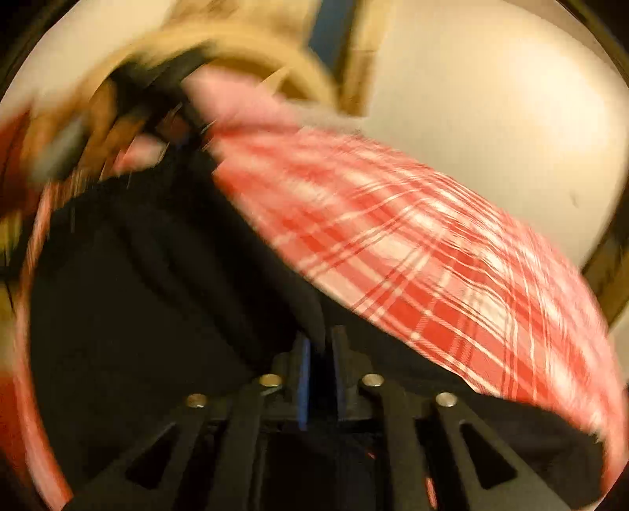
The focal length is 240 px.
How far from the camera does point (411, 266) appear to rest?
277 millimetres

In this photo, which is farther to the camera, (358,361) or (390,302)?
(390,302)

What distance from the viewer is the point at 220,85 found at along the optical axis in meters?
0.506

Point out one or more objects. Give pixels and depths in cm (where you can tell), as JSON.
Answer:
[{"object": "cream headboard", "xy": [252, 43]}, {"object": "pants", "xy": [138, 295], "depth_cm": 13.0}]

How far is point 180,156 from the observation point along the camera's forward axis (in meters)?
0.209

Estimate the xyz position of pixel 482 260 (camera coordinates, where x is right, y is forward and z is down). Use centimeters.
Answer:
(28.3, 34.2, -1.7)

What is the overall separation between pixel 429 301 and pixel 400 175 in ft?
1.783

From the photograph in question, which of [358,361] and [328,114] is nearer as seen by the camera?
[358,361]

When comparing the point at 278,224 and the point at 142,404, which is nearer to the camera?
the point at 142,404

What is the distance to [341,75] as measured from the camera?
52.91 inches

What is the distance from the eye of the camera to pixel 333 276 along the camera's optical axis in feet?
0.743

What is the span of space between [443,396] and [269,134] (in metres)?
0.788

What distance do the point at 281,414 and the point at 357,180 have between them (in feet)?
1.566

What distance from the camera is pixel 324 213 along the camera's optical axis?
12.56 inches

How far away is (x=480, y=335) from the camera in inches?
7.96

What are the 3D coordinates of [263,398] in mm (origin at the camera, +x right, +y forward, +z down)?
(-17, 68, 41)

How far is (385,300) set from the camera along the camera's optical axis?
218 millimetres

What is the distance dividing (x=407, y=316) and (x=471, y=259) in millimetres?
219
